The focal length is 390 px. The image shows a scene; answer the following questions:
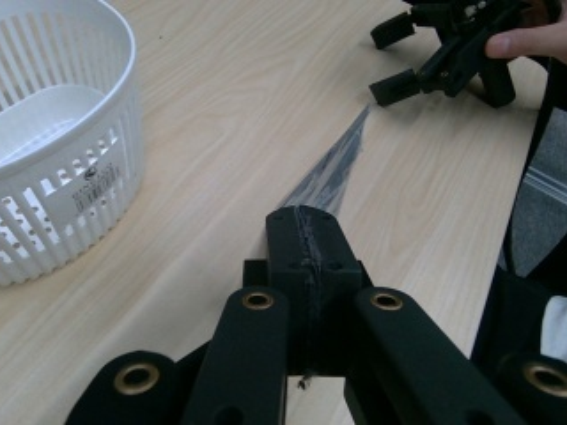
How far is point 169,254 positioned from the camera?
9.60 inches

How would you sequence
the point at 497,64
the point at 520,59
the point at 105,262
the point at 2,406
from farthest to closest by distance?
the point at 520,59 > the point at 497,64 > the point at 105,262 > the point at 2,406

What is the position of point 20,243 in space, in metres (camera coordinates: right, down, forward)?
(-0.129, 0.015, 0.181)

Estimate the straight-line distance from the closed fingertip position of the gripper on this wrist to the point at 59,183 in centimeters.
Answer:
12.1

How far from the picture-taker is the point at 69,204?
0.603ft

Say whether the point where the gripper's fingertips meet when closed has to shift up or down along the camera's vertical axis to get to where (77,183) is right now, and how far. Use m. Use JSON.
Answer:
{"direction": "up", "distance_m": 0.022}

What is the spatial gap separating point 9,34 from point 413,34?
1.190 feet

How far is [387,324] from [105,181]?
0.581 feet

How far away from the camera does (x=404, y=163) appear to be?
33.1 centimetres

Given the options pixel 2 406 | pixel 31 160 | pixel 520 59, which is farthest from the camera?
pixel 520 59

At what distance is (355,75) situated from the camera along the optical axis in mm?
391

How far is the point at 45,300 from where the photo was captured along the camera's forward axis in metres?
0.213

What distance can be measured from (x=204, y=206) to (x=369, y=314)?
8.35 inches

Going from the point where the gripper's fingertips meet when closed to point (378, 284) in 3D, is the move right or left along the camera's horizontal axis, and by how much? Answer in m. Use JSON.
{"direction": "right", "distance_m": 0.059}

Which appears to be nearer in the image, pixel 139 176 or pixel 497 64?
pixel 139 176

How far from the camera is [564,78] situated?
1.289 ft

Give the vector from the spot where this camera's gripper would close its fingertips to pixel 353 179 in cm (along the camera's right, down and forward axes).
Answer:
(5.1, -3.4, 19.6)

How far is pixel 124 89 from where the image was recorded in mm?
183

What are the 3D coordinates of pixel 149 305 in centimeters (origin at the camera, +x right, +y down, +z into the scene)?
(-7.9, 5.5, 22.4)

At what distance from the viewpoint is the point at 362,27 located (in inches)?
17.51

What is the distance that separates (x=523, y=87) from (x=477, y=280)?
0.886 ft

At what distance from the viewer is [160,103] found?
0.317 metres

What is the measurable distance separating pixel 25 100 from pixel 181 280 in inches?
6.42

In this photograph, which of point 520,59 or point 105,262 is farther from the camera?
point 520,59

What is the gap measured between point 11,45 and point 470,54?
333mm

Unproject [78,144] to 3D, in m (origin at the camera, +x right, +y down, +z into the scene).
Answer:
(-0.091, -0.030, 0.165)

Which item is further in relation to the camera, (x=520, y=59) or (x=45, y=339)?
(x=520, y=59)
